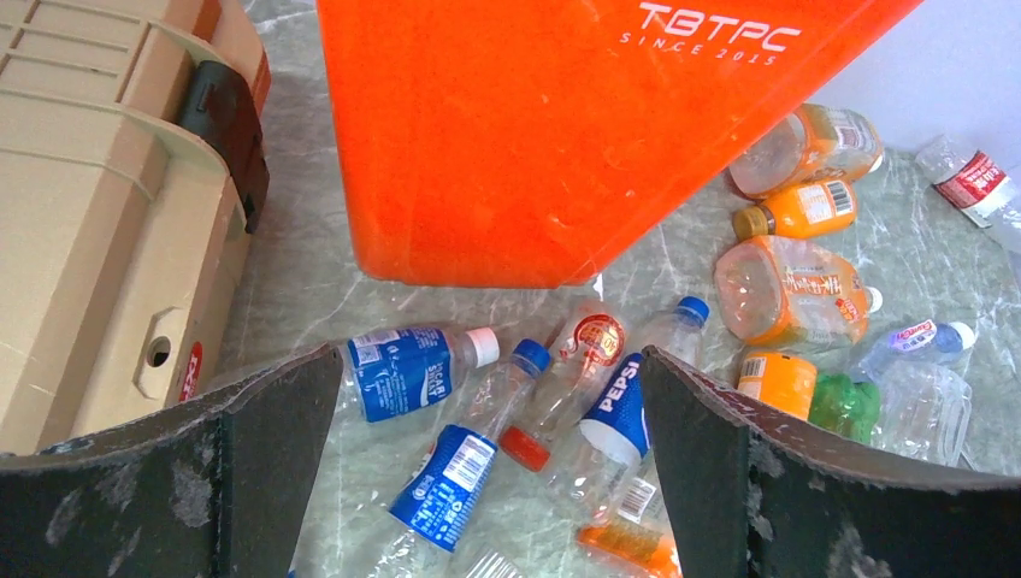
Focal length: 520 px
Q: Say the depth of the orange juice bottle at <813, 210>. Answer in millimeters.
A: Somewhere near 550 millimeters.
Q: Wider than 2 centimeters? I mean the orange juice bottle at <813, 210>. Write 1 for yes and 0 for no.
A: 1
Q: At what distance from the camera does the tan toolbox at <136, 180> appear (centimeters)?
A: That's 23.6 centimeters.
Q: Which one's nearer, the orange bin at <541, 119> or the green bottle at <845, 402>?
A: The orange bin is closer.
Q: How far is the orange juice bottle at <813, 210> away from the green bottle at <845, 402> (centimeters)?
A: roughly 20.6 centimeters
